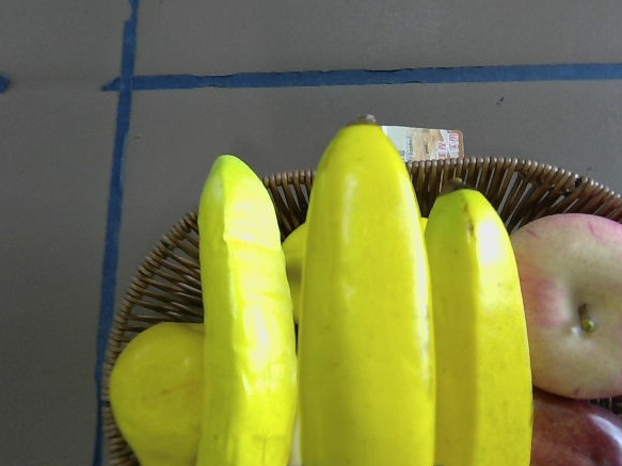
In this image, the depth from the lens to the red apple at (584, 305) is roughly 20.3 cm.
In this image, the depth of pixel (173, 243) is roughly 27.2 cm.
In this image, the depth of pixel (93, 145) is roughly 33.4 cm.
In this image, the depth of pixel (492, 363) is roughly 18.3 cm.
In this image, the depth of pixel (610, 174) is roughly 28.7 cm.
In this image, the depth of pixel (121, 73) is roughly 33.7 cm.
